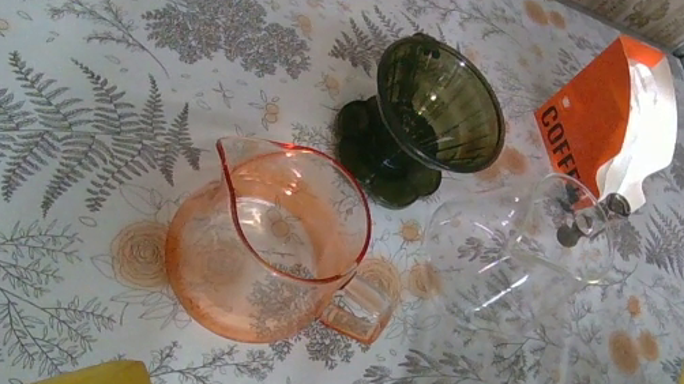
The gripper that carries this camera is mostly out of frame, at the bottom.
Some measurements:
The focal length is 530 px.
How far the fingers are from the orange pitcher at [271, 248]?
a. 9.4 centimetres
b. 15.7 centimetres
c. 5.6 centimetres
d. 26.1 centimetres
d
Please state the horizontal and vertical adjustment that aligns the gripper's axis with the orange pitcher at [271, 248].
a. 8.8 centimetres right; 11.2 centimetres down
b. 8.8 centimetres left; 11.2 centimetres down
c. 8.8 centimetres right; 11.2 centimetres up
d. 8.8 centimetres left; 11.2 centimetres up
b
